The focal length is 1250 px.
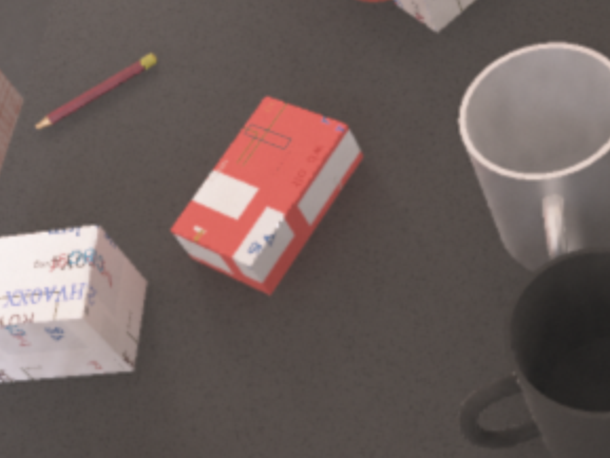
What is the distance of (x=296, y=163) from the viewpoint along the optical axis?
793 millimetres

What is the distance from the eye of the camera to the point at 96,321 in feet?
2.47

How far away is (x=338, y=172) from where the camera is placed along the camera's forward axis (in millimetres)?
809

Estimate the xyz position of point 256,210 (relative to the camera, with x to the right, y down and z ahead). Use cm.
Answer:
(-3.0, -1.2, 78.4)

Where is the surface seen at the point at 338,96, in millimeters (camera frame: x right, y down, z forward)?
(23, -92, 862)

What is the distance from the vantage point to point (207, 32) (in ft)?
3.07

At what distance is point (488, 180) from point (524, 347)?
9.1 cm

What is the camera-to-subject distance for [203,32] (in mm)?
937

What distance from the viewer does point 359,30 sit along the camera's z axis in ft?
2.91

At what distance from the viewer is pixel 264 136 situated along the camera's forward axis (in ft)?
2.67

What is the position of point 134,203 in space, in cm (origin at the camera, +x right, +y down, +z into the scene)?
(-11.9, -1.8, 87.0)

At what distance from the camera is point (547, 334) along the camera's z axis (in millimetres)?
677

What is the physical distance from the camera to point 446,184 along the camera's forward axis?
2.609 feet
